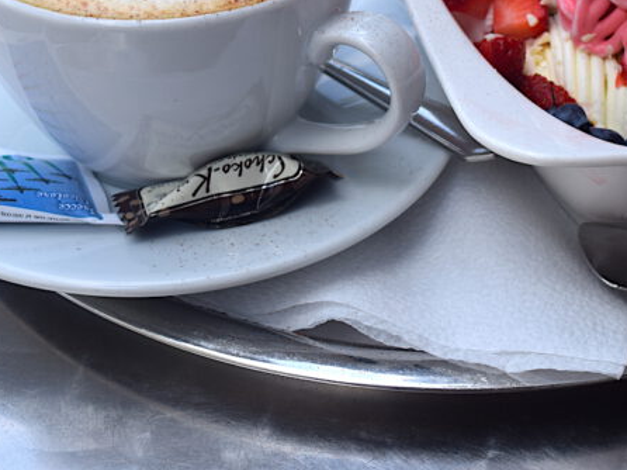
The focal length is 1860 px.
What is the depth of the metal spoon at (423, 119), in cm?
48.8
